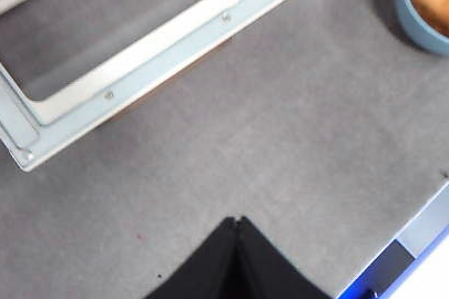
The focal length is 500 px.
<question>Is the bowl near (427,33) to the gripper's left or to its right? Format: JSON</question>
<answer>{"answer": "right"}</answer>
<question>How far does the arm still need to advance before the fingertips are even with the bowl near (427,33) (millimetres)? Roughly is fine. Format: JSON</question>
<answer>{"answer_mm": 348}</answer>
